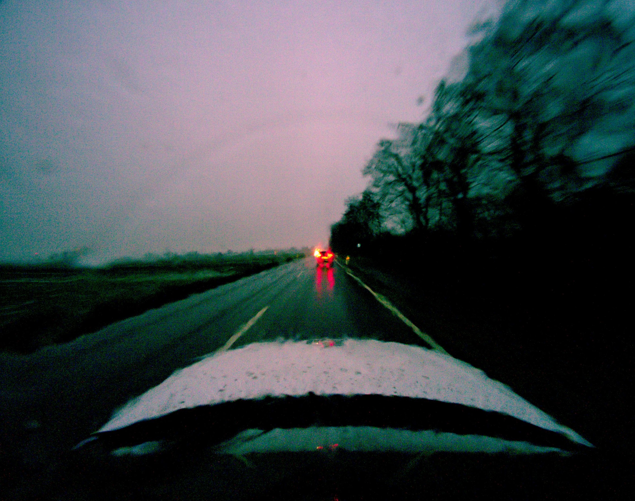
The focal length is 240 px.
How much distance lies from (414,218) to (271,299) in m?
19.5

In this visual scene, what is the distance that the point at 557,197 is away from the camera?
6.58 m

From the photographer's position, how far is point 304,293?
27.8 feet

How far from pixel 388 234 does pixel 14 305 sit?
30746mm

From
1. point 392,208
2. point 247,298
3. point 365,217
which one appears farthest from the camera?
point 365,217

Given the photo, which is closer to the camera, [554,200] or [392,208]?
[554,200]

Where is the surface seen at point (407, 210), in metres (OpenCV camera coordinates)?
(10.00, -4.39, 27.72)

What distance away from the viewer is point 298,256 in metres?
51.2

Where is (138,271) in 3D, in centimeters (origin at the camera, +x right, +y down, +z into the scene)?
(-3518, 424, 4547)

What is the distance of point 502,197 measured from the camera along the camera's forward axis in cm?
751

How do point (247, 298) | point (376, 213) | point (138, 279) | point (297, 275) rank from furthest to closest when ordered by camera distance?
point (138, 279) → point (376, 213) → point (297, 275) → point (247, 298)

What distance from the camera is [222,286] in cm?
1167

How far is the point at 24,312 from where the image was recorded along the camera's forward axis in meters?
14.1

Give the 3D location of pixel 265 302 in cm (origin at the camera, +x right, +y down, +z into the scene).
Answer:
(-168, 157, 710)

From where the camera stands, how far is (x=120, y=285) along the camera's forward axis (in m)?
25.8

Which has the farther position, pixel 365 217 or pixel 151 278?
pixel 365 217

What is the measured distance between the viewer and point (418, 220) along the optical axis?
23.1 m

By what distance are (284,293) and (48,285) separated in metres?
41.0

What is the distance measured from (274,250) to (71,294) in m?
26.6

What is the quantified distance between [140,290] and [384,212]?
1013 inches

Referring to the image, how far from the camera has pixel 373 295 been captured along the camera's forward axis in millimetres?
8163

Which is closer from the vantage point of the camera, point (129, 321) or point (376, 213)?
point (129, 321)

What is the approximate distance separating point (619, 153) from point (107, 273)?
193ft
